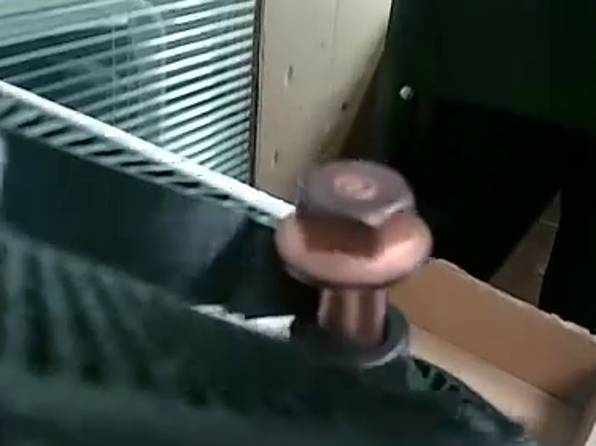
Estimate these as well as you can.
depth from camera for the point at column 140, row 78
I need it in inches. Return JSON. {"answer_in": 38.4}
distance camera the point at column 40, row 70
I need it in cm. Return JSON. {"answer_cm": 86.5}
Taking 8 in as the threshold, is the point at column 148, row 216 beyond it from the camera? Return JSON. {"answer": false}
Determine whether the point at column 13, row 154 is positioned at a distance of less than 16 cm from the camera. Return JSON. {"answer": true}
